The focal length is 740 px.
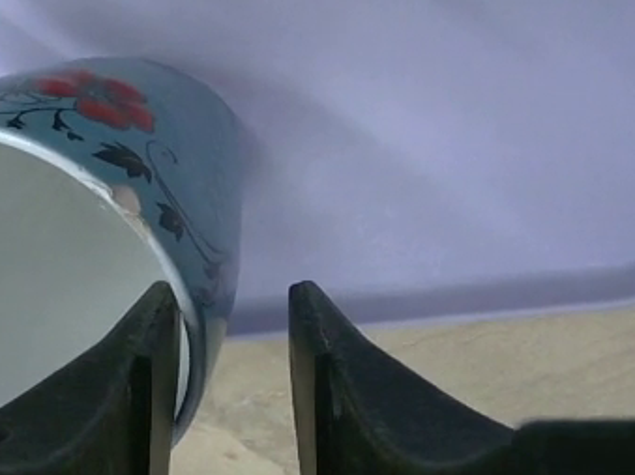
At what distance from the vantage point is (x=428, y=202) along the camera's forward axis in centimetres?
22.5

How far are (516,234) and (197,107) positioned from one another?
4.13 inches

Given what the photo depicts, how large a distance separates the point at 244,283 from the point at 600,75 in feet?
0.402

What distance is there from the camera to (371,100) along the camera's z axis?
0.696 feet

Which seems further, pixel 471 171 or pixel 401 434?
pixel 471 171

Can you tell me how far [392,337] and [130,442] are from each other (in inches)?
6.92

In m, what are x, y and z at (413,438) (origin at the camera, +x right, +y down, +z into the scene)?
(0.009, 0.019, 0.073)

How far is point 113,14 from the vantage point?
206 millimetres

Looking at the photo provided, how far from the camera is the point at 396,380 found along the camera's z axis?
0.312ft

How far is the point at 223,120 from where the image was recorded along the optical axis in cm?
20.2

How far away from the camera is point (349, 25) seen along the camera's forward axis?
0.203m

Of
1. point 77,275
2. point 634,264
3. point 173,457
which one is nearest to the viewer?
point 77,275

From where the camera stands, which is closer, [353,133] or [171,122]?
[171,122]

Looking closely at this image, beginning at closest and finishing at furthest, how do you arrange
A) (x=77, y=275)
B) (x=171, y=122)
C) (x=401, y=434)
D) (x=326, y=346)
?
(x=401, y=434) → (x=326, y=346) → (x=171, y=122) → (x=77, y=275)

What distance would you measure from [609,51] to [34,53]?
0.163m

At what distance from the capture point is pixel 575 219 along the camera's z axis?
223 mm

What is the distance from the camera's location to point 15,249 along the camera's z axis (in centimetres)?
18.3

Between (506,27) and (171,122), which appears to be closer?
(171,122)

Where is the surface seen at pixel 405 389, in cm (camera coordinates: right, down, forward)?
(1.0, 1.9, 9.2)

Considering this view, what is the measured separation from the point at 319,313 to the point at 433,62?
4.28 inches

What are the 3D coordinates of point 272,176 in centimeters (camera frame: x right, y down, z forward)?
(-1.4, -1.9, 22.6)

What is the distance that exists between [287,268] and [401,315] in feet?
0.128

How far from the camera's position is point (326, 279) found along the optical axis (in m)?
0.240
